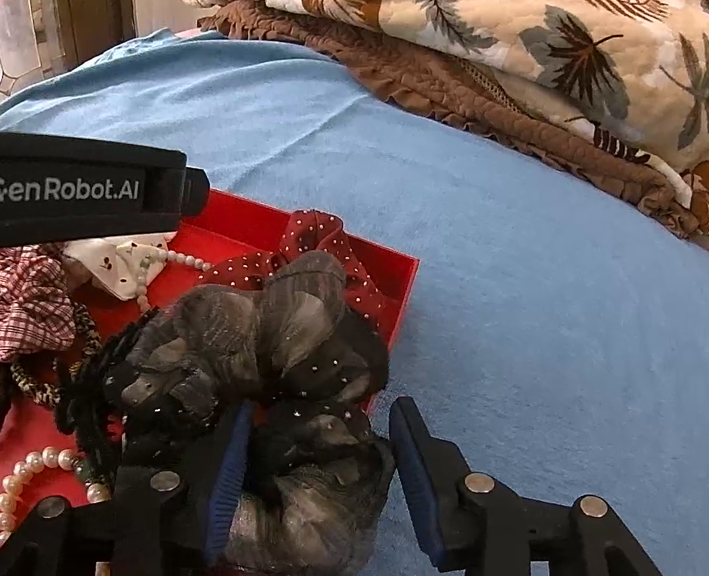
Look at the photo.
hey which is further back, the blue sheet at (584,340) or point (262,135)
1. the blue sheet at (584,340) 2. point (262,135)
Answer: 2
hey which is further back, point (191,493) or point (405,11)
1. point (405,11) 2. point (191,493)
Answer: 1
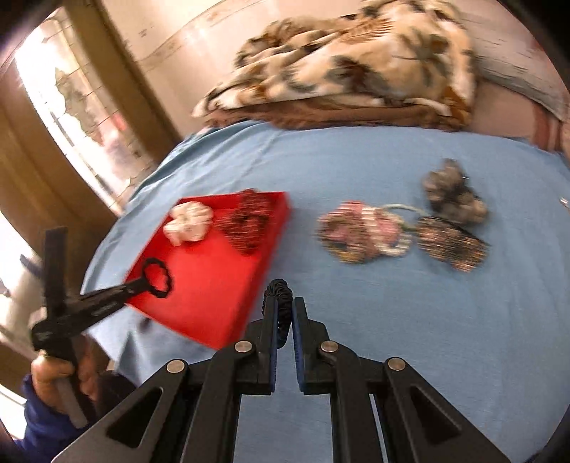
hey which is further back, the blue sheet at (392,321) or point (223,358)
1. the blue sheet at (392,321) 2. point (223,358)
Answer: 1
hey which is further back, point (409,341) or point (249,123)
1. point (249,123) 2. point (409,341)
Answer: 1
